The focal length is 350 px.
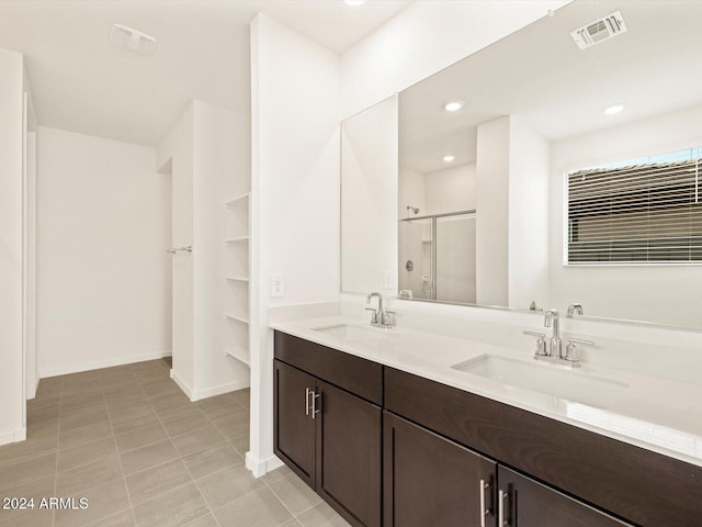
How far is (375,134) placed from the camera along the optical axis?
2164mm

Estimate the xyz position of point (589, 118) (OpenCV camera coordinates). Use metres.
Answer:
(0.91, -0.55, 1.33)

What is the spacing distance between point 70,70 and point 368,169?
2.35 meters

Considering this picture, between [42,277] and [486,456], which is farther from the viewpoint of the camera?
[42,277]

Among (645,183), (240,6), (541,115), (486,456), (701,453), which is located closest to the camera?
(701,453)

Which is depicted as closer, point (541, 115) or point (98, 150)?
point (541, 115)

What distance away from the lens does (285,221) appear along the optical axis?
211 cm

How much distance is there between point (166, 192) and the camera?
4379 millimetres

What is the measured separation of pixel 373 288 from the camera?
2.18 m

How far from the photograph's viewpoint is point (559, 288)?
4.63ft

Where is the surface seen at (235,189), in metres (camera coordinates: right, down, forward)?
(-1.11, -0.71, 3.36)

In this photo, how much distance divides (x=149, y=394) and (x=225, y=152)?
2339mm

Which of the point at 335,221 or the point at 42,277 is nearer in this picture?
the point at 335,221

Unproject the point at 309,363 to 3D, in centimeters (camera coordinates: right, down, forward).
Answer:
(-20, 50, 174)

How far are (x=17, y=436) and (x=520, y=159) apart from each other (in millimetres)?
3538

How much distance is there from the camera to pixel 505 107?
1.59 m

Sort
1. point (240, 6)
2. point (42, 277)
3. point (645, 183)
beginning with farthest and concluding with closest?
point (42, 277) → point (240, 6) → point (645, 183)

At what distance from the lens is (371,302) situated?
84.8 inches

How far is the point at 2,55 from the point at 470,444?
3.54m

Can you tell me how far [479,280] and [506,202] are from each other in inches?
14.9

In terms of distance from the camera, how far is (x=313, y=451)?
1720 mm

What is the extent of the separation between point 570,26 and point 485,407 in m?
1.44

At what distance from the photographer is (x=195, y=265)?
10.2 ft
